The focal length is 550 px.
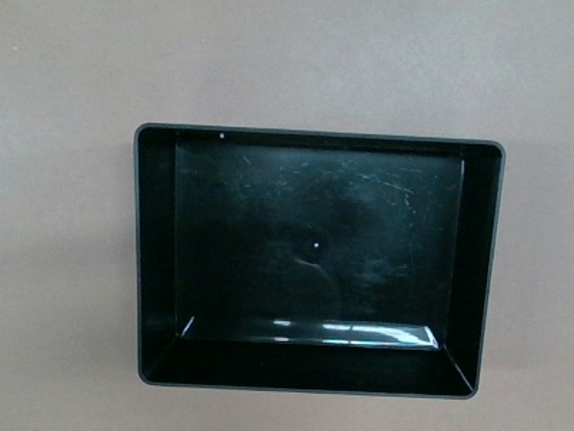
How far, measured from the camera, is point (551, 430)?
60.1 cm

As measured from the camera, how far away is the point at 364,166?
1.887 feet

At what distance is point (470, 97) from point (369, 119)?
105 mm

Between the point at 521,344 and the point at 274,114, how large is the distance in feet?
1.206

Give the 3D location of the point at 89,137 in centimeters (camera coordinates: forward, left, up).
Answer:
(59.1, 20.4, 7.9)

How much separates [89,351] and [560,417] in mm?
541

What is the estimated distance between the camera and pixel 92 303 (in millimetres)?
615

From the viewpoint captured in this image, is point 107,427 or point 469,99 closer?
point 469,99

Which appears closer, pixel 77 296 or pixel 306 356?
pixel 306 356

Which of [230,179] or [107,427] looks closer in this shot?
[230,179]

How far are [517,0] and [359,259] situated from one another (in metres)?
0.302

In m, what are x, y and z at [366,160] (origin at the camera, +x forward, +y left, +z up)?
(0.574, -0.083, 0.056)

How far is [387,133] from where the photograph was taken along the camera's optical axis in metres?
0.571

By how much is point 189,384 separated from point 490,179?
33.9cm

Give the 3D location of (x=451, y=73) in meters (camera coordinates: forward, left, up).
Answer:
(0.558, -0.167, 0.143)

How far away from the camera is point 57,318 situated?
619mm

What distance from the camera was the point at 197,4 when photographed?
56.6 cm

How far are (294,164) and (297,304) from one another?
15.1 centimetres

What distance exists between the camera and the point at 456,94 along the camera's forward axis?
22.08 inches

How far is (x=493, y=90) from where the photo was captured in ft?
1.828

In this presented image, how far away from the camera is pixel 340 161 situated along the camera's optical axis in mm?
576
